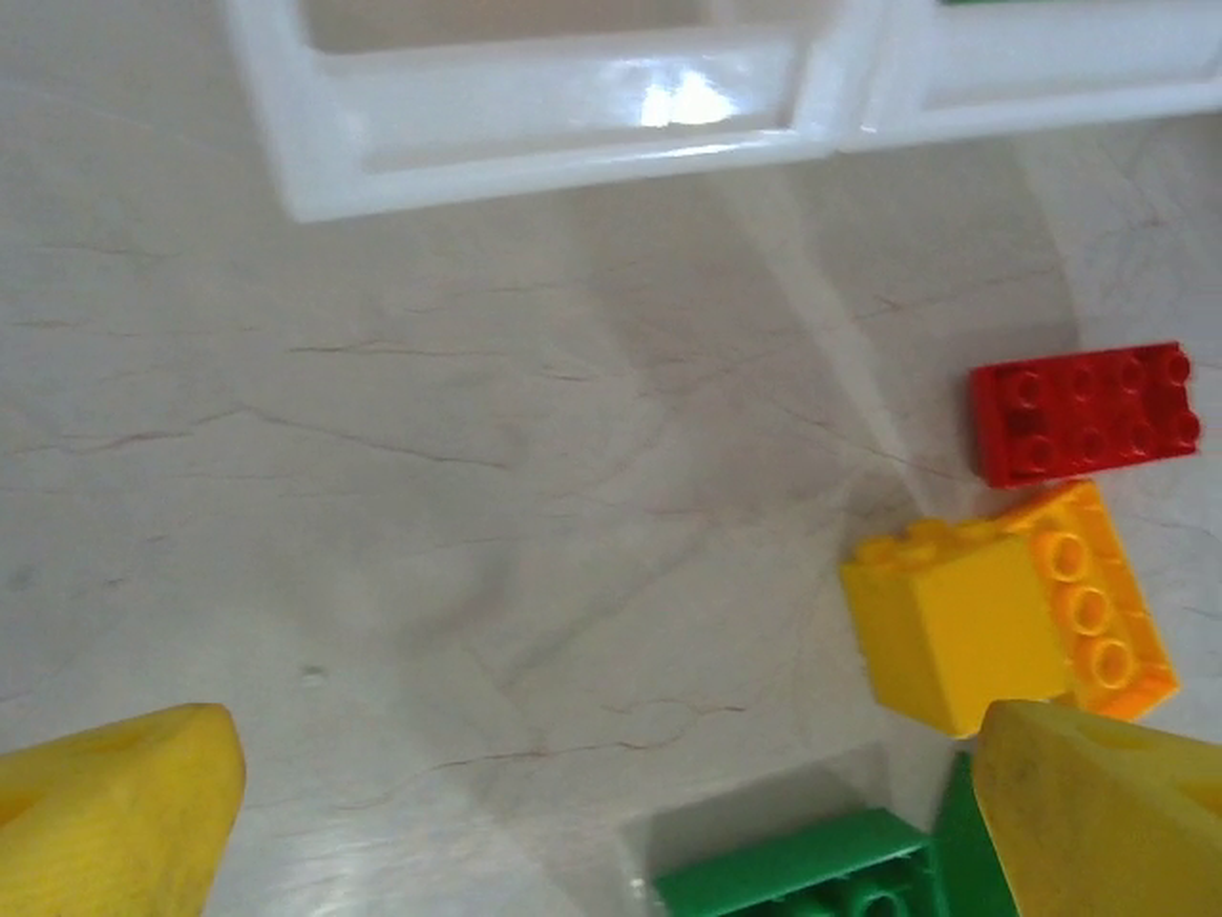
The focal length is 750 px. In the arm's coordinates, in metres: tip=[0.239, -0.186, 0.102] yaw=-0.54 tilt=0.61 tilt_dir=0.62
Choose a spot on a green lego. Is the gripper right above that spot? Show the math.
Green lego: pixel (802, 870)
Spot straight below the gripper: (507, 647)
Gap right in the picture ≈ 0.065 m
Gap up in the picture ≈ -0.051 m
Picture right, in the arm's axes = (cos(yaw), sin(yaw)) = (cos(-0.54), sin(-0.54)) = (0.858, -0.514)
Picture up, in the arm's axes = (-sin(yaw), cos(yaw)) = (0.514, 0.858)
Move = gap right × picture right + gap up × picture up = 0.065 × (0.858, -0.514) + (-0.051) × (0.514, 0.858) = (0.030, -0.077) m
New position = tip + move = (0.239, -0.186) + (0.030, -0.077) = (0.269, -0.263) m
Distance to move = √(0.030² + (-0.077)²) = 0.083 m
Lined up (within 0.02 m)? 0.083 ≥ 0.02, so no
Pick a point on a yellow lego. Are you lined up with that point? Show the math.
Yellow lego: pixel (955, 633)
Spot straight below the gripper: (507, 647)
Gap right in the picture ≈ 0.095 m
Gap up in the picture ≈ 0.003 m
Picture right, in the arm's axes = (cos(yaw), sin(yaw)) = (cos(-0.54), sin(-0.54)) = (0.858, -0.514)
Picture up, in the arm's axes = (-sin(yaw), cos(yaw)) = (0.514, 0.858)
Move = gap right × picture right + gap up × picture up = 0.095 × (0.858, -0.514) + 0.003 × (0.514, 0.858) = (0.083, -0.046) m
New position = tip + move = (0.239, -0.186) + (0.083, -0.046) = (0.322, -0.232) m
Distance to move = √(0.083² + (-0.046)²) = 0.095 m
Lined up (within 0.02 m)? 0.095 ≥ 0.02, so no
